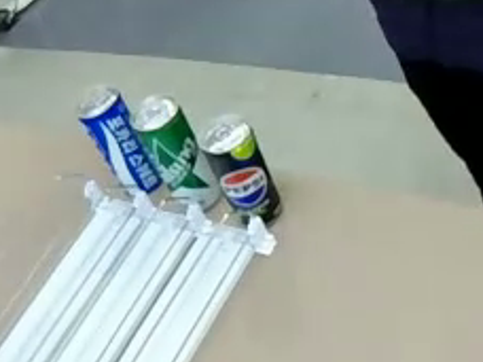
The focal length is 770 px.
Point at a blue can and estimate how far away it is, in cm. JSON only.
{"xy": [106, 121], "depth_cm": 79.4}
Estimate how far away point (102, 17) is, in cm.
296.2
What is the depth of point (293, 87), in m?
2.309
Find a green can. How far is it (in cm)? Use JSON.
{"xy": [162, 128], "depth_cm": 74.1}
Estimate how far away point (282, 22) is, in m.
2.548
